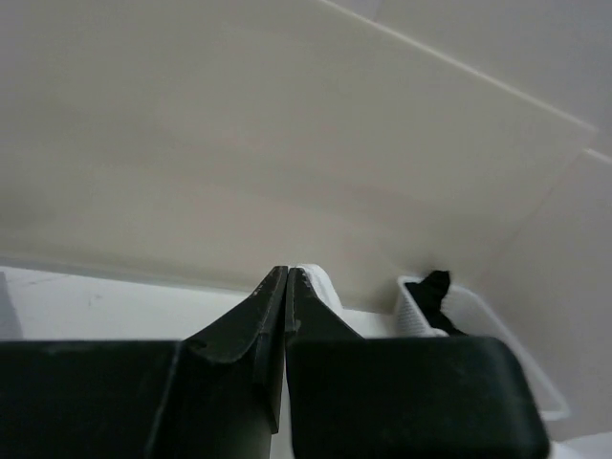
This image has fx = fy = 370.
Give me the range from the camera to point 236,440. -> Somewhere near 5.7 cm.
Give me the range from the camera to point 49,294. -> Somewhere near 59.4 cm.
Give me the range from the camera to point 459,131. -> Somewhere near 67.6 cm.
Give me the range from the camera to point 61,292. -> Somewhere near 60.5 cm.
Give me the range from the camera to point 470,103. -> Somewhere near 64.8 cm.
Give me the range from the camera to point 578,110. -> Somewhere near 70.3 cm.
